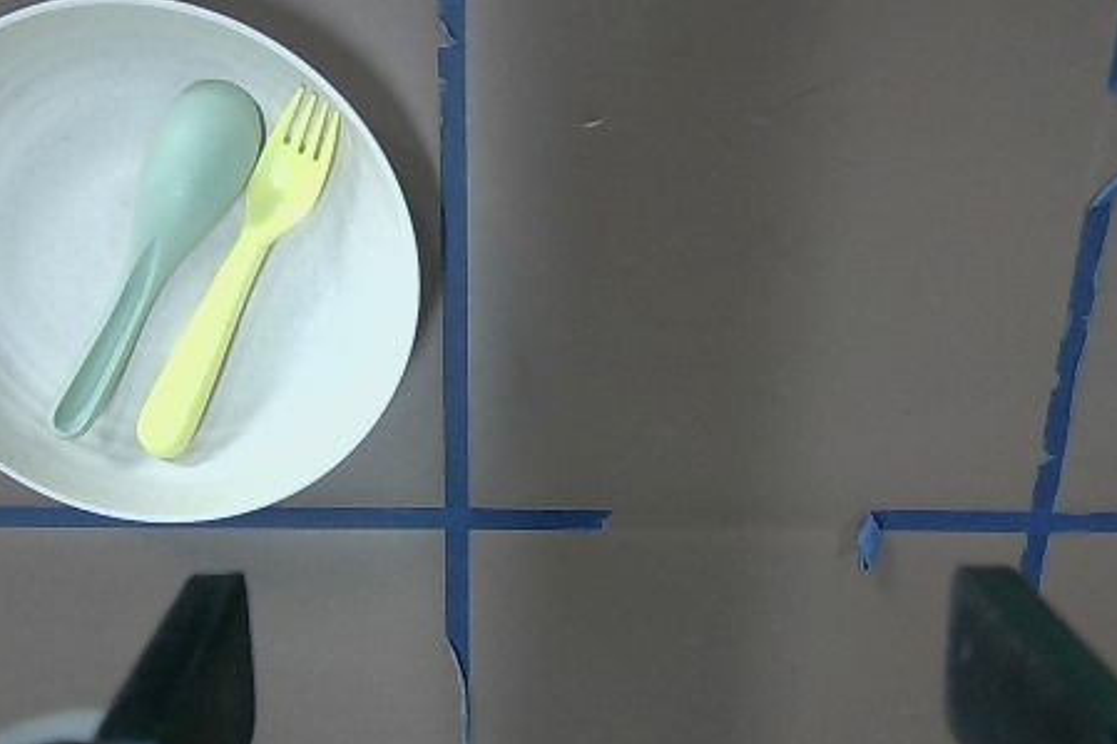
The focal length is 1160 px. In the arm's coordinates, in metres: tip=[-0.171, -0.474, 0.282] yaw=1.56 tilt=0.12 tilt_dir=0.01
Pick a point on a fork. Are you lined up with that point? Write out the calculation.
Fork: pixel (235, 294)
Going straight down, the gripper lands at: (558, 169)
Offset right in the image ≈ -0.121 m
Offset up in the image ≈ -0.042 m
Image right, in the arm's axes = (cos(yaw), sin(yaw)) = (cos(1.56), sin(1.56)) = (0.011, 1.000)
Image up, in the arm's axes = (-sin(yaw), cos(yaw)) = (-1.000, 0.011)
Move = offset right × image right + offset up × image up = -0.121 × (0.011, 1.000) + (-0.042) × (-1.000, 0.011) = (0.041, -0.121) m
Target = tip + move = (-0.171, -0.474) + (0.041, -0.121) = (-0.130, -0.595) m
Length of the move = √(0.041² + (-0.121)²) = 0.128 m
Lined up (within 0.02 m)? 0.128 ≥ 0.02, so no
